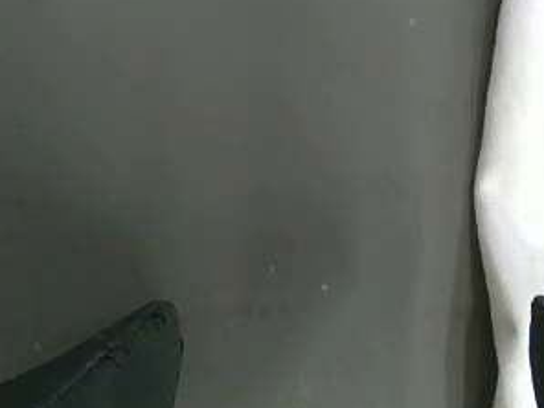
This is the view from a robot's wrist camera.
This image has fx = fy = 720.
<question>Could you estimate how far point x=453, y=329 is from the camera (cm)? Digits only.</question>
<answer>19.1</answer>
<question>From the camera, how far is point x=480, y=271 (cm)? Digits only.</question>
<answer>19.5</answer>
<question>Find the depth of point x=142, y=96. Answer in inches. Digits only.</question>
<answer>6.0</answer>
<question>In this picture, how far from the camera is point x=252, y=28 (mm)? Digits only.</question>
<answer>164</answer>
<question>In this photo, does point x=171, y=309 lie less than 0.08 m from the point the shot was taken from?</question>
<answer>No</answer>
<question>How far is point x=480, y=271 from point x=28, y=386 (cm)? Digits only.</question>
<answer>13.2</answer>
